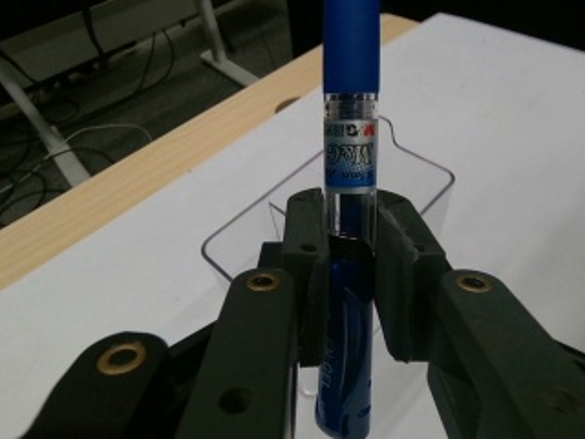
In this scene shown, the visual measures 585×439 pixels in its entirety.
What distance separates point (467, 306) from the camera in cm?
6.5

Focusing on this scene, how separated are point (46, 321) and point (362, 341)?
0.280 metres

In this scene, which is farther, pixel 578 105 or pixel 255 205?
pixel 578 105

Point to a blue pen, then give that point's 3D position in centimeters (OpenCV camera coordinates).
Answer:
(351,165), at (1.4, -1.3, 9.2)

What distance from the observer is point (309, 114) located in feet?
1.326

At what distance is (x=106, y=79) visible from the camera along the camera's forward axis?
1.813 metres

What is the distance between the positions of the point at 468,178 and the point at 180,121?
4.551 ft

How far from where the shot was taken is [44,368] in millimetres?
270

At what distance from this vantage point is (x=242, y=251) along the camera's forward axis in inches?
7.87

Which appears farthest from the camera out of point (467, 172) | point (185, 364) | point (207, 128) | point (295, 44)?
point (295, 44)

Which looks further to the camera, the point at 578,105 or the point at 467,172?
the point at 578,105

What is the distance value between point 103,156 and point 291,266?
5.096ft

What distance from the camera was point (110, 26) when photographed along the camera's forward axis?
1362 millimetres

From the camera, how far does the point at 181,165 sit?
414 millimetres

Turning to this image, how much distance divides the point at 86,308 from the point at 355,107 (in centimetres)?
27.8

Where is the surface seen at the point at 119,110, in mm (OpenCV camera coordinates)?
(-695, -440, 1637)

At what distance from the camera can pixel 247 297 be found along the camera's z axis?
0.070 metres

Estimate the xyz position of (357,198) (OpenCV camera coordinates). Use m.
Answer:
(0.016, -0.005, 0.093)
